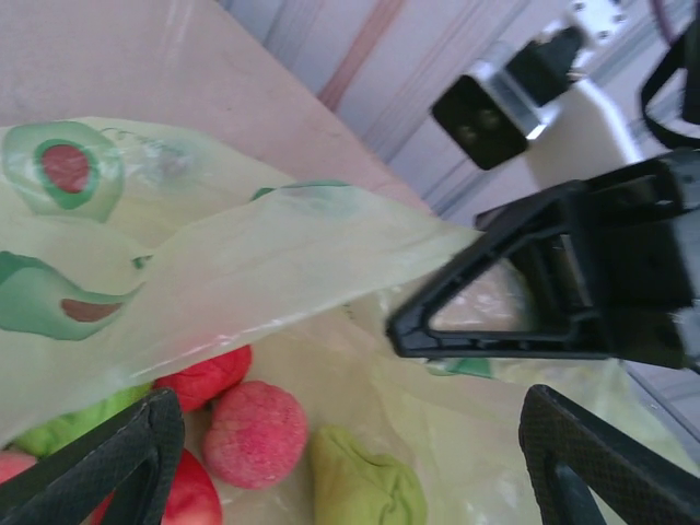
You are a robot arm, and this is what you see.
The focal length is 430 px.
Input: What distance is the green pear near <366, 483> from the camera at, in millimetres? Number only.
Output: 255
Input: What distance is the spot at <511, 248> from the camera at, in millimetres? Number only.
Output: 158
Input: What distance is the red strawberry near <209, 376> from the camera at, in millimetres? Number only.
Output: 237
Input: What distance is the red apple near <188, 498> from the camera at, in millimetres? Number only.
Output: 205
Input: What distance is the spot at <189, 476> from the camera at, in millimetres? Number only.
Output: 214
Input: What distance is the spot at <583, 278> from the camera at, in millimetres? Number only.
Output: 151
